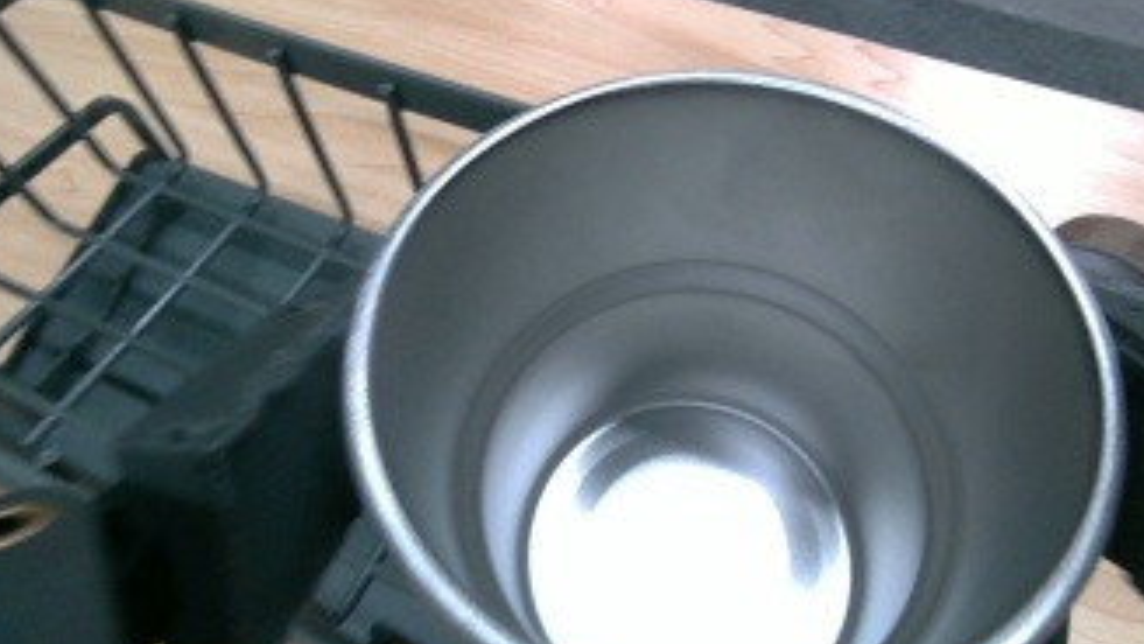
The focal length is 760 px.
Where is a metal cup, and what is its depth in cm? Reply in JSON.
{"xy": [736, 376], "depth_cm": 12.5}
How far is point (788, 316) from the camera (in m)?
0.111
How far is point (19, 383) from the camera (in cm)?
18.4
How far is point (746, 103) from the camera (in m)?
0.091
